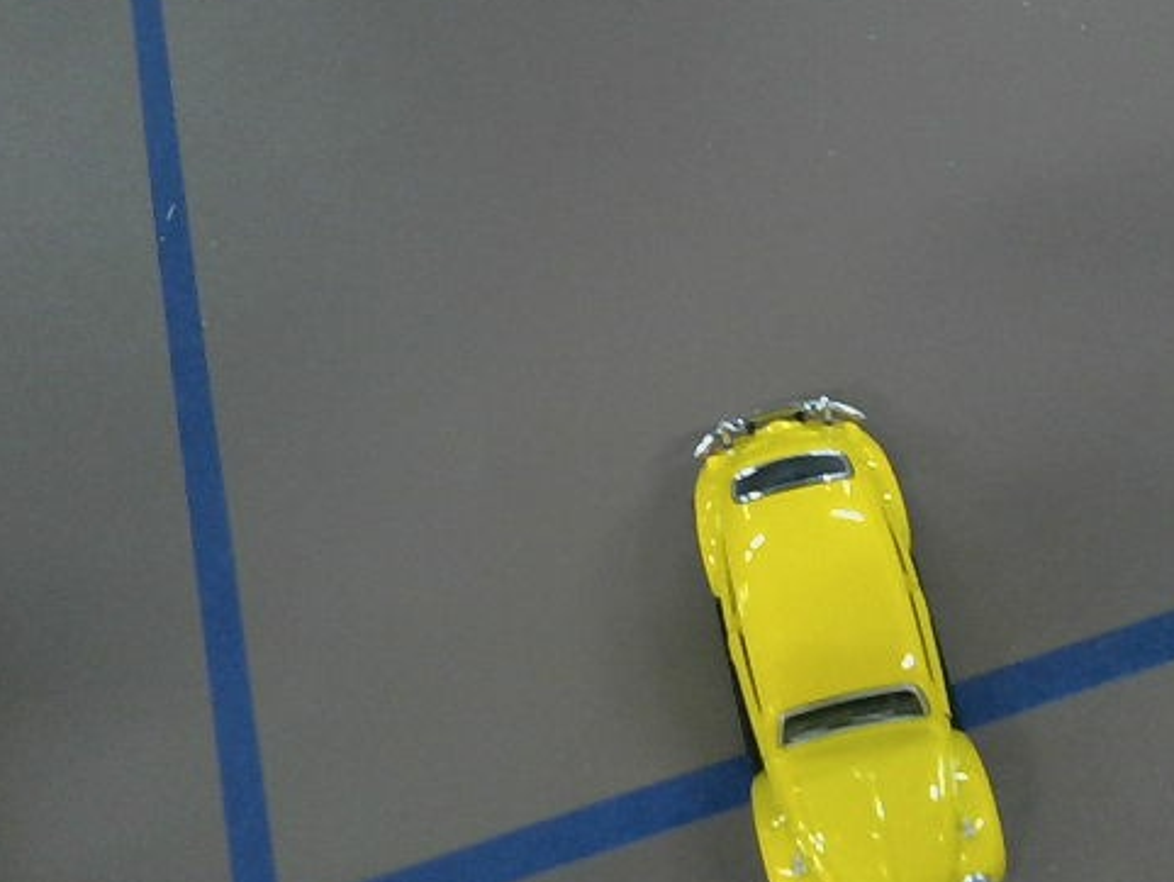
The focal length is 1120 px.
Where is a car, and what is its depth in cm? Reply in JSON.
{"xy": [873, 797], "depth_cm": 22.0}
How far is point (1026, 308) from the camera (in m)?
0.283
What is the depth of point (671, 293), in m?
0.298
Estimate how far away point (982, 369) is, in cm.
27.8
